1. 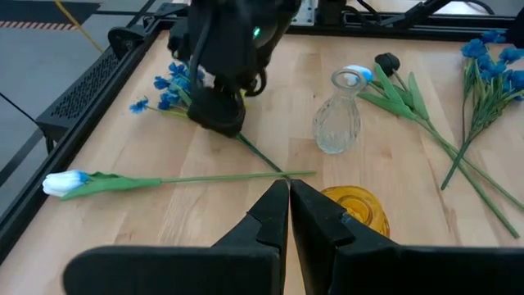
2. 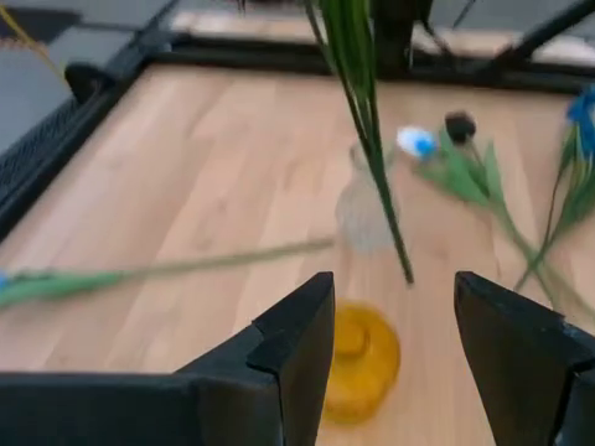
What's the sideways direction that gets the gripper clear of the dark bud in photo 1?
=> left
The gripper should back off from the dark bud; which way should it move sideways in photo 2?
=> left
